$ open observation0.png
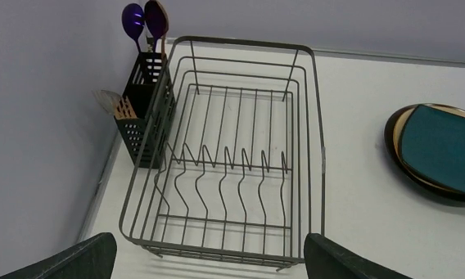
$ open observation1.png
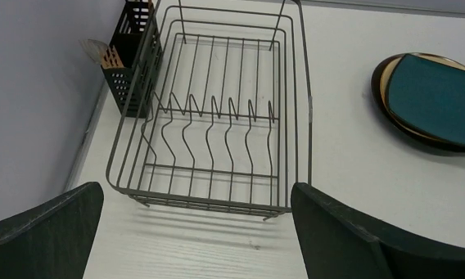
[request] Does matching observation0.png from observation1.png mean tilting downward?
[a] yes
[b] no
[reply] b
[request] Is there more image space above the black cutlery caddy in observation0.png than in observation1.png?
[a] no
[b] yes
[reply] b
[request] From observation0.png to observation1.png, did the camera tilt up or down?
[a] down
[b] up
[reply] a
